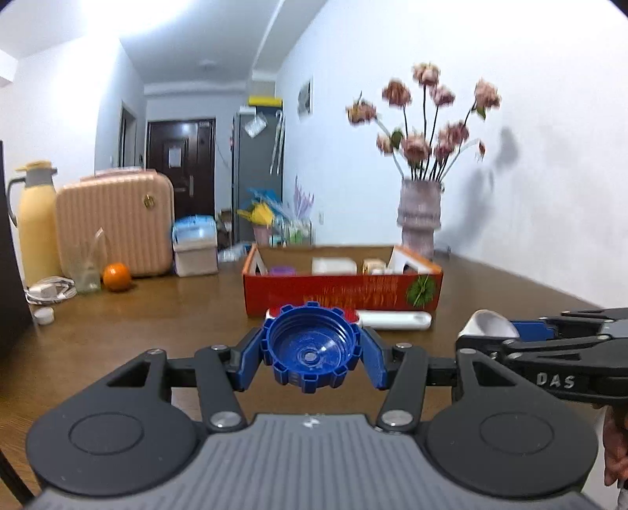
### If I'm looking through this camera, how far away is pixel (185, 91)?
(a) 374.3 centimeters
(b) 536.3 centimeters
(a) 374.3 centimeters

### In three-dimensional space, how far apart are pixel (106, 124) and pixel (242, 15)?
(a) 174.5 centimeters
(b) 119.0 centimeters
(a) 174.5 centimeters

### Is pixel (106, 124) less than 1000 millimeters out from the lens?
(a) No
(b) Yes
(a) No

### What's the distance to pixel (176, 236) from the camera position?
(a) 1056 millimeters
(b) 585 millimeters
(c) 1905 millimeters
(b) 585 millimeters

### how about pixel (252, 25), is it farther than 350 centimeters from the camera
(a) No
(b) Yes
(a) No

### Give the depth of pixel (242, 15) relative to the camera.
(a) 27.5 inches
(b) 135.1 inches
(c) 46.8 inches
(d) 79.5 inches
(d) 79.5 inches

